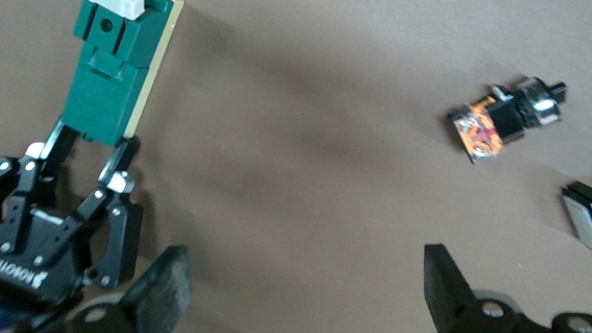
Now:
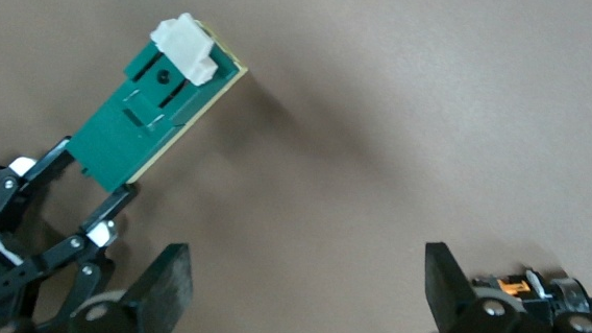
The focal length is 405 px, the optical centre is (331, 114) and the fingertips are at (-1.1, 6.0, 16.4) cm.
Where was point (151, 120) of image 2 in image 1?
[117, 71]
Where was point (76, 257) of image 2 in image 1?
[104, 205]
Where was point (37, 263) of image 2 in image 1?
[75, 218]
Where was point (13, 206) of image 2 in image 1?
[40, 184]
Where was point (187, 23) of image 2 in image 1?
out of view
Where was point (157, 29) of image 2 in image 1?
out of view
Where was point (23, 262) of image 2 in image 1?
[64, 220]
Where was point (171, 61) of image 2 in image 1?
[104, 7]
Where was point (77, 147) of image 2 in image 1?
[72, 118]
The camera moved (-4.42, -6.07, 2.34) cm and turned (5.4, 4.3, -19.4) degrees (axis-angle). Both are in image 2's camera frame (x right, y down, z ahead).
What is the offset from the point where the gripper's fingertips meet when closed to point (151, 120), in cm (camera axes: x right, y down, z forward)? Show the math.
In image 1: (117, 71)
Lens distortion: small
Without the rotation = (117, 71) rotated by (-5.4, -4.3, 19.4) degrees = (102, 32)
Shift in y = 32 - 120 = -88 px
Pixels from centre = 32 - 114 = -82 px
Depth = (focal length * move down - pixels from centre * move ahead) / shift = (405 * (-6.07) - (-82) * 2.34) / (-88) = (-2458.35 - (-191.88)) / (-88) = -2266.47 / (-88) = 25.8 cm
Right of the camera = (x - centre x) * depth / focal length = (151 - 331) * 25.8 / 405 = -11.5 cm
Down from the camera = (y - centre y) * depth / focal length = (120 - 114) * 25.8 / 405 = 0.4 cm
From the fingertips = (right, down, depth) - fingertips = (-11.5, 0.4, 25.8) - (-1.1, 6.0, 16.4) = (-10.4, -5.6, 9.4) cm
Is that point where the fingertips would close? no
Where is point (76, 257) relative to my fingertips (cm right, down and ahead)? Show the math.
In image 1: (104, 205)
Lens distortion: small
Without the rotation = (104, 205) rotated by (-5.4, -4.3, 19.4) degrees = (33, 158)
Shift in y = 158 - 257 = -99 px
Pixels from centre = 158 - 114 = 44 px
Depth = (focal length * move down - pixels from centre * move ahead) / shift = (405 * (-6.07) - 44 * 2.34) / (-99) = (-2458.35 - 102.96) / (-99) = -2561.31 / (-99) = 25.9 cm
Right of the camera ≈ -16.5 cm
Down from the camera ≈ 9.3 cm
From the fingertips = (right, down, depth) - fingertips = (-16.5, 9.3, 25.9) - (-1.1, 6.0, 16.4) = (-15.4, 3.3, 9.5) cm
Is that point where the fingertips would close? no
